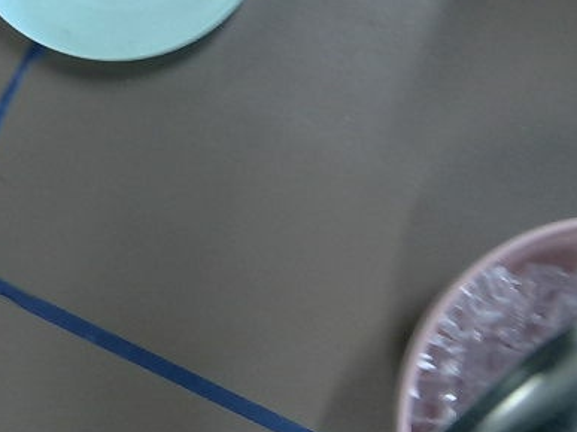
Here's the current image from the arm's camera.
How far away from the viewer does the spot at (38,158) sit?
[1] 0.775 m
[2] 0.399 m
[2]
depth of the spot at (148,40)
[1] 0.398 m
[2] 0.190 m
[1]
Estimate how far from the lens the spot at (111,42) is.
[1] 0.396 m
[2] 0.206 m
[3] 0.761 m
[1]
